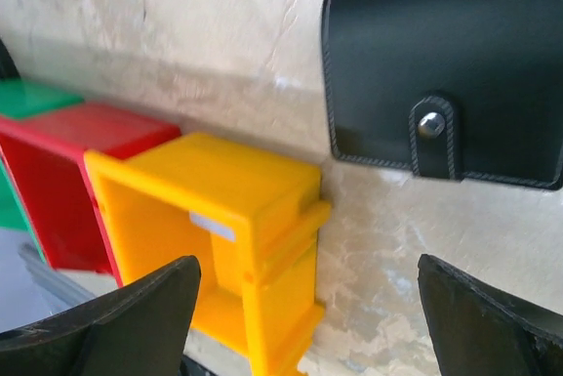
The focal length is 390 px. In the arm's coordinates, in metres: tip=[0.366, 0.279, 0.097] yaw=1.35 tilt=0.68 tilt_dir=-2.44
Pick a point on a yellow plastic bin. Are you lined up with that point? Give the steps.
Yellow plastic bin: at (238, 206)
Going straight down, the gripper lands at: (389, 190)
Offset right in the image ≈ -0.043 m
Offset up in the image ≈ 0.009 m (measured in the arm's xy plane; from this camera angle, the point appears below the landing spot)
Image right, in the arm's axes = (cos(yaw), sin(yaw)) = (cos(1.35), sin(1.35)) = (0.219, 0.976)
Image up, in the arm's axes = (-sin(yaw), cos(yaw)) = (-0.976, 0.219)
Move = offset right × image right + offset up × image up = -0.043 × (0.219, 0.976) + 0.009 × (-0.976, 0.219) = (-0.018, -0.040) m
New position = tip + move = (0.366, 0.279) + (-0.018, -0.040) = (0.348, 0.239) m
Length of the move = √((-0.018)² + (-0.040)²) = 0.044 m
Lined up (within 0.02 m)? 0.044 ≥ 0.02, so no
